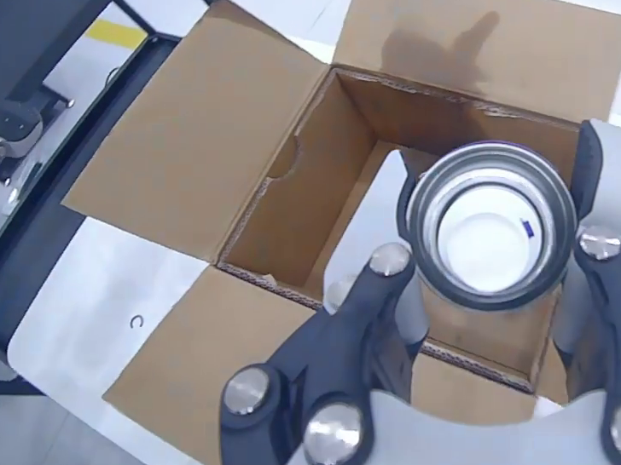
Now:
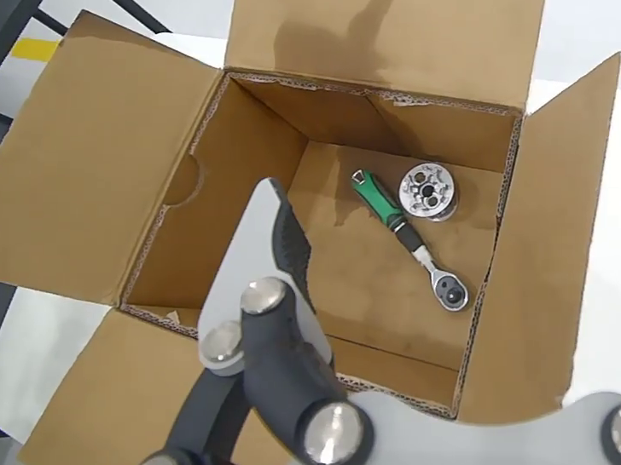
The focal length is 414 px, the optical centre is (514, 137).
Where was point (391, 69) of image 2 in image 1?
[488, 83]
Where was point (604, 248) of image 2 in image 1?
out of view
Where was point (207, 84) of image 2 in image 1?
[315, 76]
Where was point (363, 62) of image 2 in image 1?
[463, 74]
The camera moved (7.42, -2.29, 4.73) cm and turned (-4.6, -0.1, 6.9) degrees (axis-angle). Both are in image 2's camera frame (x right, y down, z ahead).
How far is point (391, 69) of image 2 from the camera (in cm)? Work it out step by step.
Match in image 1: (488, 83)
Lens distortion: small
With the camera's turn undone = (488, 83) rotated by (4.6, 0.1, -6.9) degrees = (480, 52)
Disparity in x = 480 - 391 = 89 px
Pixels from centre = 480 - 514 = -34 px
Depth = (focal length · move right - pixels from centre · move ahead) / disparity = (414 · 7.42 - (-34) · 4.73) / 89 = (3071.88 - (-160.82)) / 89 = 3232.7 / 89 = 36.3 cm
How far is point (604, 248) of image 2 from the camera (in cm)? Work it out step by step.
Match in image 1: out of view, so can't triangulate
Depth by eye ≈ 45.1 cm
